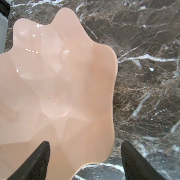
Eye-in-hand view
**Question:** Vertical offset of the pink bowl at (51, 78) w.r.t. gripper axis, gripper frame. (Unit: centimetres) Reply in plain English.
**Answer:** Measured in the wrist cam image, the pink bowl at (51, 78)'s vertical distance from the end effector's aim line is 1.0 centimeters up.

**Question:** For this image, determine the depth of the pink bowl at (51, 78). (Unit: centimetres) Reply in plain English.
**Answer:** The pink bowl at (51, 78) appears at a camera distance of 22.0 centimeters.

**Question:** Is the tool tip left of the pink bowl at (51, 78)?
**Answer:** no

